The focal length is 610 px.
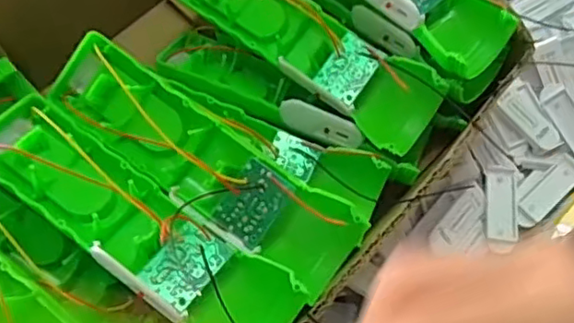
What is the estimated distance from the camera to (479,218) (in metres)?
0.39

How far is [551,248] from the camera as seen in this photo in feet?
0.55

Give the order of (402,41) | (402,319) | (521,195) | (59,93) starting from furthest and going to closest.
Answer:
(521,195)
(402,41)
(59,93)
(402,319)

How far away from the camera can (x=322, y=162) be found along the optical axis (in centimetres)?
32.3

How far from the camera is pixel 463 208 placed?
38.6cm

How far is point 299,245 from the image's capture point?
0.30 meters

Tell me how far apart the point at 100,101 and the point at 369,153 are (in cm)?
13.9

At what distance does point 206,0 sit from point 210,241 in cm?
16.0

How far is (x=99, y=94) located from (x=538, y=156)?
280 mm

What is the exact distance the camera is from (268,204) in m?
0.29

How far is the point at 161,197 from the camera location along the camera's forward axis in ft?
0.95

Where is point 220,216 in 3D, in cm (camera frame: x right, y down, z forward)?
(-3.0, 2.6, 29.0)

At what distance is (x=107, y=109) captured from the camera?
31.2cm

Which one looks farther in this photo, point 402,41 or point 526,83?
point 526,83

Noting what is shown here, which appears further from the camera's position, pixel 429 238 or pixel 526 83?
pixel 526 83

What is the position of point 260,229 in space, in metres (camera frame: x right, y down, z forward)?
(-0.012, 0.032, 0.287)

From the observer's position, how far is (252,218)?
0.943 feet

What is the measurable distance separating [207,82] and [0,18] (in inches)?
4.19

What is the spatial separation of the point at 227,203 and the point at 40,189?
3.25 inches

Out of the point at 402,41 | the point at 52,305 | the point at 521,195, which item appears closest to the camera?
the point at 52,305

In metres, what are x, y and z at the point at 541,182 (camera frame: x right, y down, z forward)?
(0.171, 0.014, 0.395)

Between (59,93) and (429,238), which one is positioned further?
(429,238)

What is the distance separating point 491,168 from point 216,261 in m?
0.22
